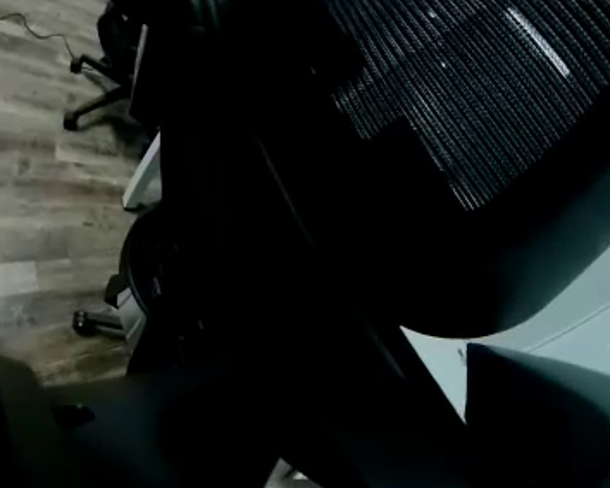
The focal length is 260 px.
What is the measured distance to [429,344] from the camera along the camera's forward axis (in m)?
0.668

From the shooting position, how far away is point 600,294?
0.541m

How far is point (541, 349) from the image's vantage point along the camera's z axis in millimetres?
670

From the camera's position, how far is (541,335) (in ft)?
2.247
